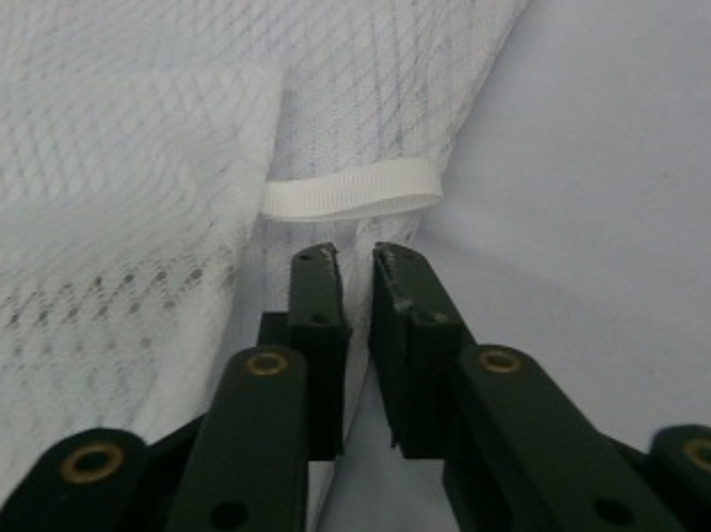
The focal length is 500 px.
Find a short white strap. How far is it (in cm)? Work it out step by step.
Location: (392, 186)
Endpoints: (263, 208), (439, 179)
Apparent size = √((439 - 263)² + (208 - 179)²) = 178 px
Real size ≈ 3.9 cm
Depth = focal length · real size / apparent size = 500 · 3.9 / 178 = 11.0 cm
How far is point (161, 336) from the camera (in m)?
0.103
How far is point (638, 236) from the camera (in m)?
0.111
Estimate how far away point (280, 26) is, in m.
0.148
